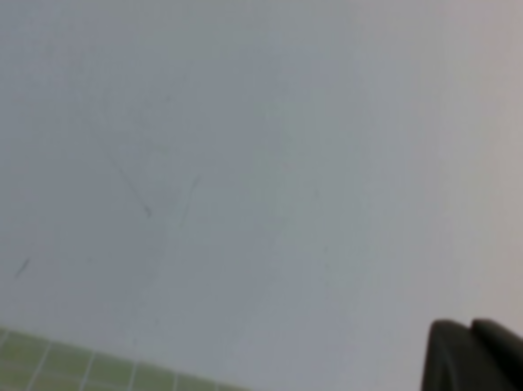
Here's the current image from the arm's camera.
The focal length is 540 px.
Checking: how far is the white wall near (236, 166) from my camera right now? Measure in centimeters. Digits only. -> 55.5
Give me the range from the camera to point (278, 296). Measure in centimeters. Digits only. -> 59.3
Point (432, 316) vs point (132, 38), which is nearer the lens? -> point (132, 38)
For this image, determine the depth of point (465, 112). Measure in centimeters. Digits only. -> 55.8
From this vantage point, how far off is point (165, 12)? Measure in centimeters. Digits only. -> 51.6
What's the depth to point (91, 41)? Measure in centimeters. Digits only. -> 51.7
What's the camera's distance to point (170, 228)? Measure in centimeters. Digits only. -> 56.6
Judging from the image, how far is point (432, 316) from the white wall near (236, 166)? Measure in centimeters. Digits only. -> 28.0
